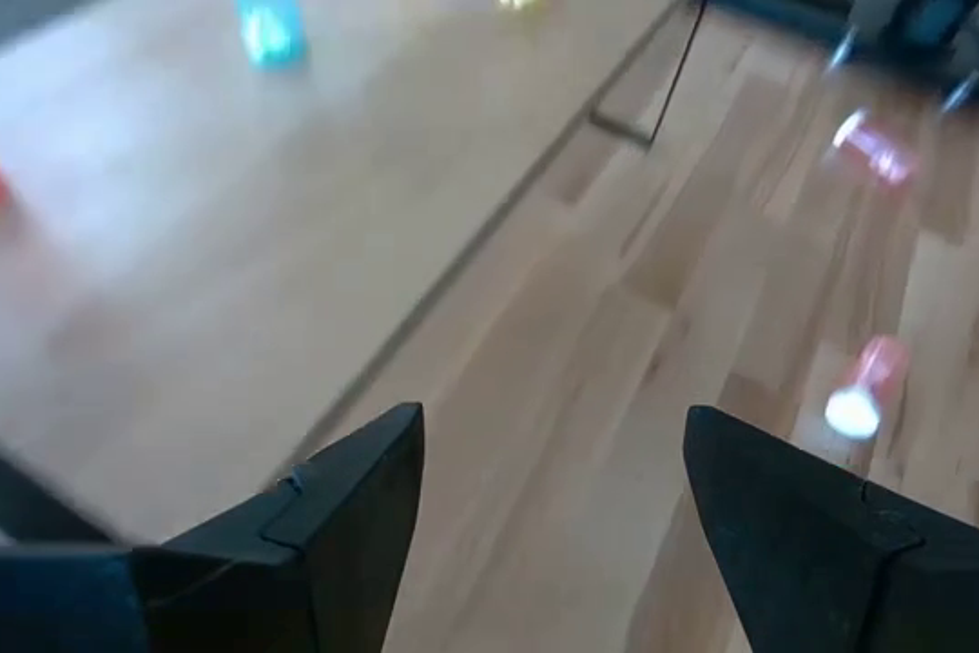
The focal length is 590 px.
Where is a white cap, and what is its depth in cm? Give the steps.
Position in the image: (854, 410)
Edge pixels: (852, 385), (852, 438)
Span in pixels = 438 - 385 = 53 px
True span: about 3.0 cm
Depth = focal length * true span / span in pixels = 590 * 3.0 / 53 = 33.4 cm
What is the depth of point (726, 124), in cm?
47.1
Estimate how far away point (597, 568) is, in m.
0.276
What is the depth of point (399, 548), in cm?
9.0
